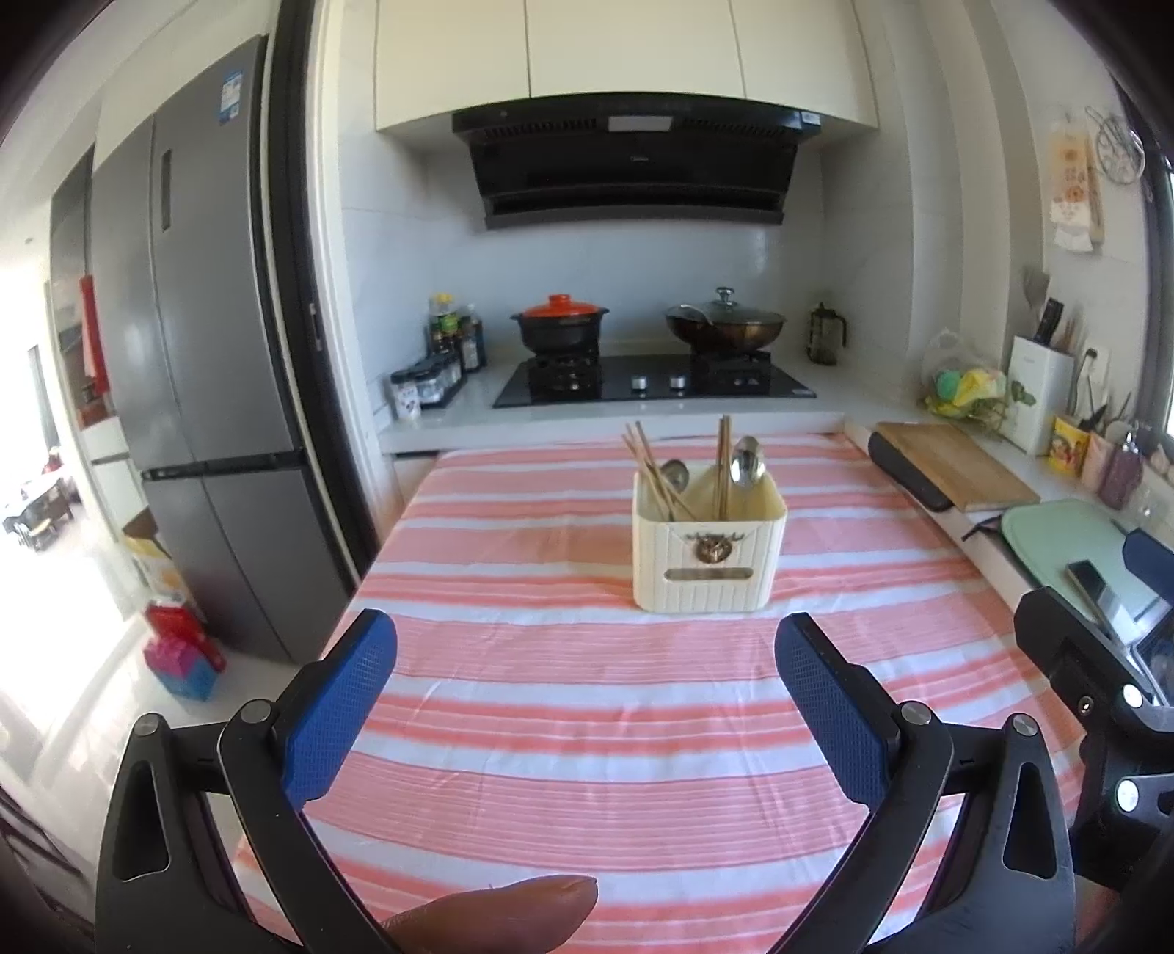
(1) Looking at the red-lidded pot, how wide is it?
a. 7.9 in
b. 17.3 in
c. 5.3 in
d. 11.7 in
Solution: a.
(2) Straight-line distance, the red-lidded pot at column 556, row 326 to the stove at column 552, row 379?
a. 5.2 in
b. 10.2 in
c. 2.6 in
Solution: a.
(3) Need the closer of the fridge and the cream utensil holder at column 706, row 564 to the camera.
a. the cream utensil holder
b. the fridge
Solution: a.
